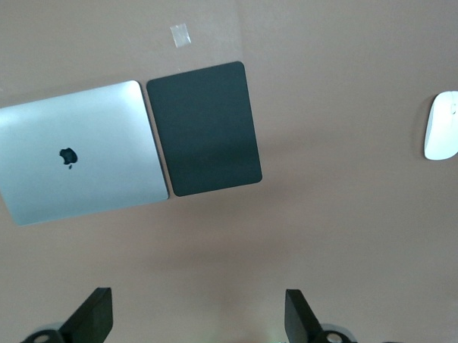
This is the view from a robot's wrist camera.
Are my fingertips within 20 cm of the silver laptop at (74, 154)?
no

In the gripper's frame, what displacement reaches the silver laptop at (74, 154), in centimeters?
left: 23.9 cm / up: 8.4 cm / forward: 35.2 cm

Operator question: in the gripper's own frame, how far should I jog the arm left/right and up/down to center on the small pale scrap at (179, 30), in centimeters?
left: 4.9 cm / up: 27.4 cm

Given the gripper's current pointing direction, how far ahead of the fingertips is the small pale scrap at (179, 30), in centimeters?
31.1 cm

